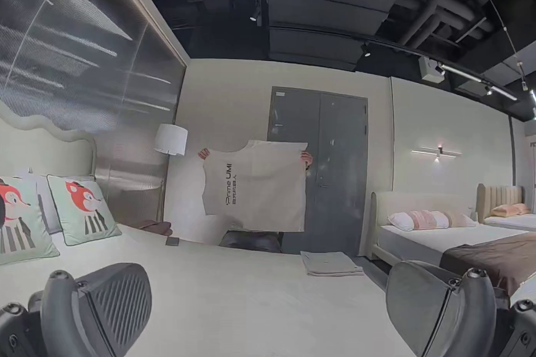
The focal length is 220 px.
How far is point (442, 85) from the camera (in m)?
3.172
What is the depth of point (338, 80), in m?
3.114
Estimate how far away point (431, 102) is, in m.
3.055
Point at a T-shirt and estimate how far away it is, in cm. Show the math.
Location: (256, 182)
Endpoints: (205, 184), (305, 186)
Apparent span = √((305 - 205)² + (186 - 184)²) = 100 px
Real span ≈ 64.7 cm
Depth = focal length · real span / apparent span = 220 · 64.7 / 100 = 142.3 cm
